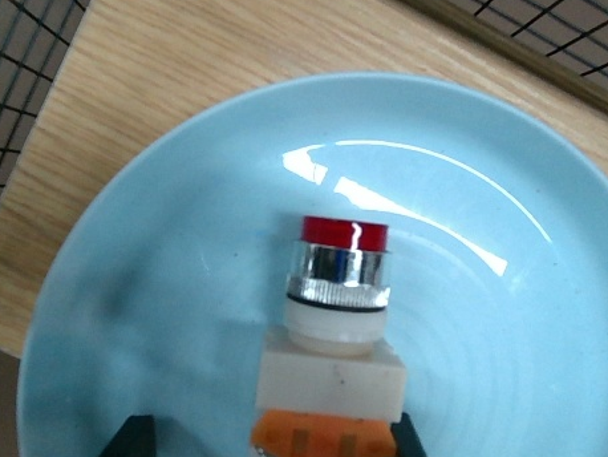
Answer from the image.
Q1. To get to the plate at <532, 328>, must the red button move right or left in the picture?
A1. Right.

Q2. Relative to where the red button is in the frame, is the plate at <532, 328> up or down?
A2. Down.

